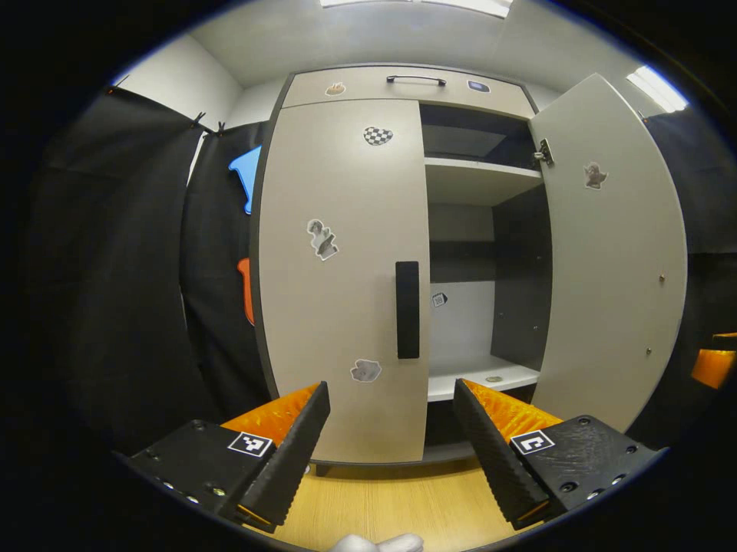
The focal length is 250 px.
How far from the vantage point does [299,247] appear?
1.125ft

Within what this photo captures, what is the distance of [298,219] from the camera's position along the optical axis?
340 mm

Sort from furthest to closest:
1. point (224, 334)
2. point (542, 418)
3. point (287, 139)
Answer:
point (224, 334), point (287, 139), point (542, 418)

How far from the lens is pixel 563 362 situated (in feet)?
0.96

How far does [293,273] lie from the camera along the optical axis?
345 mm

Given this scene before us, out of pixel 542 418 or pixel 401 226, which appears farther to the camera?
pixel 401 226

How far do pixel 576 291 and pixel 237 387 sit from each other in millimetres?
1153

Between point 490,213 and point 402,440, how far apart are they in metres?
0.67

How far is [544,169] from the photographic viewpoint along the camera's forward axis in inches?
12.58

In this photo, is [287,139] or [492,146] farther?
[492,146]

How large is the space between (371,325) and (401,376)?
0.11 m

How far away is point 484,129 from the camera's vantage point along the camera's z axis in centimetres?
40.3

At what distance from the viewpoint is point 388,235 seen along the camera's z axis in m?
0.34

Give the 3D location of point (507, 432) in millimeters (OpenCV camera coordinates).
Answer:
(57, 77, 72)

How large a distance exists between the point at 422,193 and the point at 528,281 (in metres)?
0.32

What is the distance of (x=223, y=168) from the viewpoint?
2.586 feet

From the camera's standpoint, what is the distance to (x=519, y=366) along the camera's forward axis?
1.470 feet

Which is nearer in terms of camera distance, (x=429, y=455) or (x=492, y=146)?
(x=429, y=455)

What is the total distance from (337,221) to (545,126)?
1.395 ft

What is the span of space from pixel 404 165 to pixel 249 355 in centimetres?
89.0

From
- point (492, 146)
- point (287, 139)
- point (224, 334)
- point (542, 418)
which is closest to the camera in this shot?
point (542, 418)

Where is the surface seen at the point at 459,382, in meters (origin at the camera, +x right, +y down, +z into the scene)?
(0.057, 0.078, 0.137)

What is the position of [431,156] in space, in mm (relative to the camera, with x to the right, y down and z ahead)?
(166, -379, 593)
